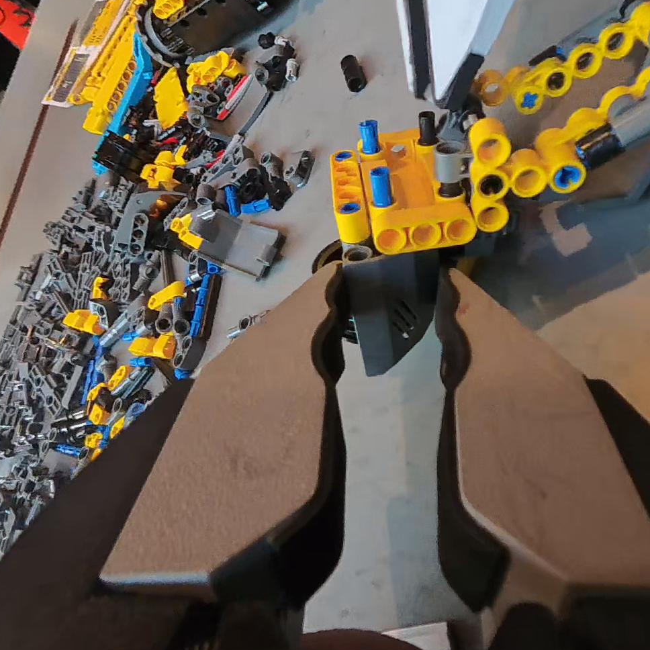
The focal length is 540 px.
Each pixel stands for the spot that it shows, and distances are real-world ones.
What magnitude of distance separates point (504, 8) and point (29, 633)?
13.8cm

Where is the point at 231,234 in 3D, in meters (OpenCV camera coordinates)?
(-0.041, -0.042, 0.258)

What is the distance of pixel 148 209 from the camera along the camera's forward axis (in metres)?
0.300

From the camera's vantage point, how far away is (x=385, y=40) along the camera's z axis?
0.236m

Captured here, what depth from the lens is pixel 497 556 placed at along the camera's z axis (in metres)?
0.065

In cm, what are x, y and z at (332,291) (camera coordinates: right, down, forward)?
(0.3, -0.7, 12.0)

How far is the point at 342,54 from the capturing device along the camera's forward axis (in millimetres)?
255

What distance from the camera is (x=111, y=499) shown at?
0.078 m

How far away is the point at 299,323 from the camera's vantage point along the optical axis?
0.110m

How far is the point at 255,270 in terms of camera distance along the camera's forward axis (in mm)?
242

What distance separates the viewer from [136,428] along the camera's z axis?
0.089 metres

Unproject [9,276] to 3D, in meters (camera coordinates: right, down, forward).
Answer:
(-0.246, -0.038, 0.470)

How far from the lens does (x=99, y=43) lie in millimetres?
524
